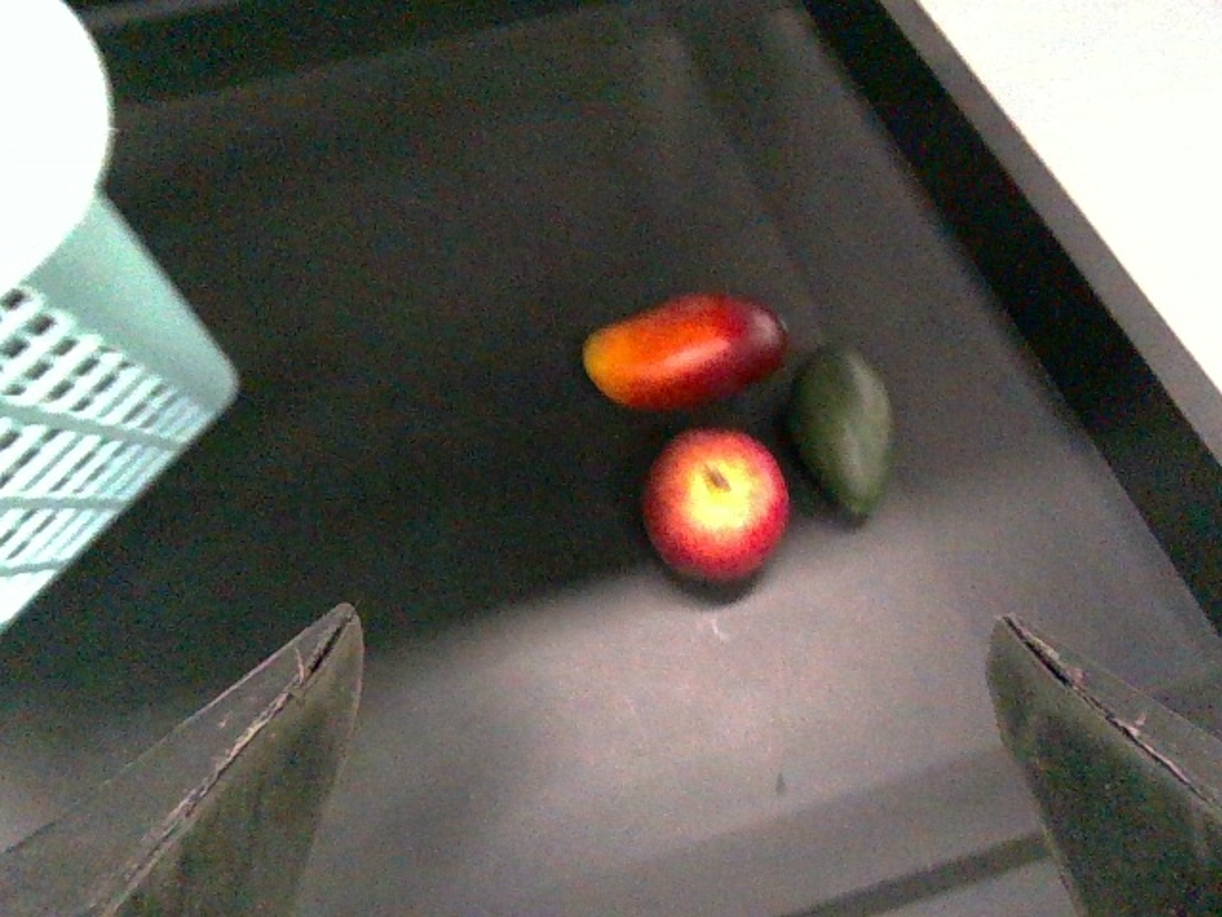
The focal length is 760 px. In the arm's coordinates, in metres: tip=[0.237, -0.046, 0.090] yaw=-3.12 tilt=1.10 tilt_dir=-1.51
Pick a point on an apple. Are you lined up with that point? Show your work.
Apple: at (715, 501)
Where the gripper would land if it went straight down: (669, 874)
Error right in the picture ≈ 0.026 m
Error up in the picture ≈ 0.159 m
Picture right, in the arm's axes = (cos(yaw), sin(yaw)) = (cos(-3.12), sin(-3.12)) = (-1.000, -0.022)
Picture up, in the arm's axes = (-sin(yaw), cos(yaw)) = (0.022, -1.000)
Move = error right × picture right + error up × picture up = 0.026 × (-1.000, -0.022) + 0.159 × (0.022, -1.000) = (-0.023, -0.160) m
New position = tip + move = (0.237, -0.046) + (-0.023, -0.160) = (0.214, -0.206) m
Distance to move = √((-0.023)² + (-0.160)²) = 0.162 m
Lined up (within 0.02 m)? 0.162 ≥ 0.02, so no
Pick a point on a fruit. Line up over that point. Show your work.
Fruit: at (697, 348)
Where the gripper would land if it went straight down: (669, 874)
Error right in the picture ≈ 0.024 m
Error up in the picture ≈ 0.270 m
Picture right, in the arm's axes = (cos(yaw), sin(yaw)) = (cos(-3.12), sin(-3.12)) = (-1.000, -0.022)
Picture up, in the arm's axes = (-sin(yaw), cos(yaw)) = (0.022, -1.000)
Move = error right × picture right + error up × picture up = 0.024 × (-1.000, -0.022) + 0.270 × (0.022, -1.000) = (-0.018, -0.271) m
New position = tip + move = (0.237, -0.046) + (-0.018, -0.271) = (0.219, -0.317) m
Distance to move = √((-0.018)² + (-0.271)²) = 0.272 m
Already lined up (within 0.02 m)? 0.272 ≥ 0.02, so no
